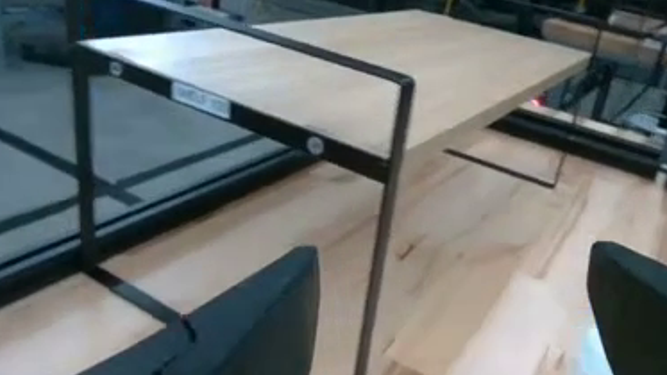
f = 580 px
depth difference (the spot at pixel (x=199, y=125) farther than the spot at pixel (x=437, y=47)) (cm):
240.1
dist the spot at pixel (x=455, y=34) to the spot at pixel (x=186, y=125) (cm):
245.3
further back: the spot at pixel (x=33, y=352) or the spot at pixel (x=455, y=34):
spot at pixel (x=455, y=34)
the spot at pixel (x=186, y=125) depth value (cm):
284.1
the spot at pixel (x=476, y=95) camera range (cm):
34.5
